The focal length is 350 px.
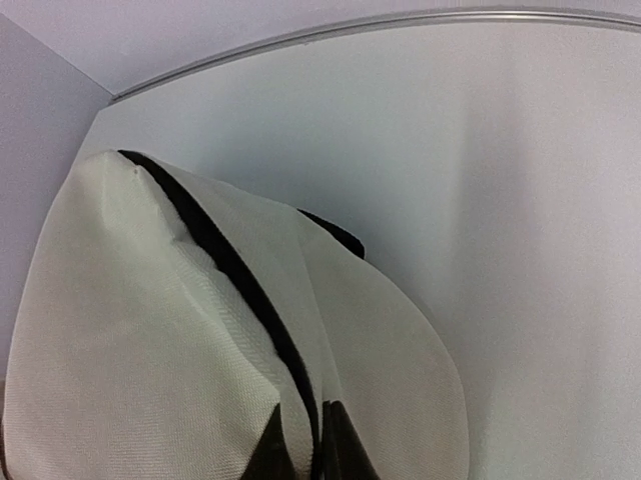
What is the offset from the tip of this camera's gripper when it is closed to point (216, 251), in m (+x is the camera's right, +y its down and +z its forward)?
(-0.031, -0.048, 0.007)

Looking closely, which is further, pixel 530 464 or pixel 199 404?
pixel 530 464

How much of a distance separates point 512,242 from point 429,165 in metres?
0.071

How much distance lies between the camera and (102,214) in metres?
0.137

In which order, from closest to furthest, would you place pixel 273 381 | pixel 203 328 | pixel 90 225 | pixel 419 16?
1. pixel 273 381
2. pixel 203 328
3. pixel 90 225
4. pixel 419 16

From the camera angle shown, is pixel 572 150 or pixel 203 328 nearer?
pixel 203 328

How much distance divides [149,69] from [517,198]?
552 millimetres

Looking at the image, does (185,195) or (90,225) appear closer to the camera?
(185,195)

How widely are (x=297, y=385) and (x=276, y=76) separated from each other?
300 mm

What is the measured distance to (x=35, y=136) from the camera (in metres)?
0.460

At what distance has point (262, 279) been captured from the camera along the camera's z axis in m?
0.098

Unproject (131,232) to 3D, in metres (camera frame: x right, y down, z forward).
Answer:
(-0.072, -0.003, 0.125)

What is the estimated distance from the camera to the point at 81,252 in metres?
0.130

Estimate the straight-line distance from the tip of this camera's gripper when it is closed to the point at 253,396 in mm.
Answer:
21

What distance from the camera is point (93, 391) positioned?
0.334ft

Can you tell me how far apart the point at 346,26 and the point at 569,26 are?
21.4 centimetres

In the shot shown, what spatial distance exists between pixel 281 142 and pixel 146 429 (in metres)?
0.227

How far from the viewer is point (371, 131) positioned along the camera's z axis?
0.765 feet

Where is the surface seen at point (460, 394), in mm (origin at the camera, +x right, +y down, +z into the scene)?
(74, 78, 153)

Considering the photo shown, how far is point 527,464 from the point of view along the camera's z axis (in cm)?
12.4

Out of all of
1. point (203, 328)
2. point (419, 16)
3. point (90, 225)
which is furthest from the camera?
point (419, 16)

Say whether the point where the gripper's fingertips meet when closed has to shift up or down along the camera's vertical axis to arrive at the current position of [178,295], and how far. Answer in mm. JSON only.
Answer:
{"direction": "up", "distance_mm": 32}

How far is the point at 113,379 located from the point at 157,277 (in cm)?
4.2

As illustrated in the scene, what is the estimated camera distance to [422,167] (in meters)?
0.207

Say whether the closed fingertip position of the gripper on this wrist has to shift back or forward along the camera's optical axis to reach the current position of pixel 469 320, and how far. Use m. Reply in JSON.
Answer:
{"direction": "forward", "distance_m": 0.071}

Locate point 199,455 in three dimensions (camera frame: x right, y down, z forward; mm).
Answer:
(-34, 65, 87)

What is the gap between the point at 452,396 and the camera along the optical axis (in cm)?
15.1
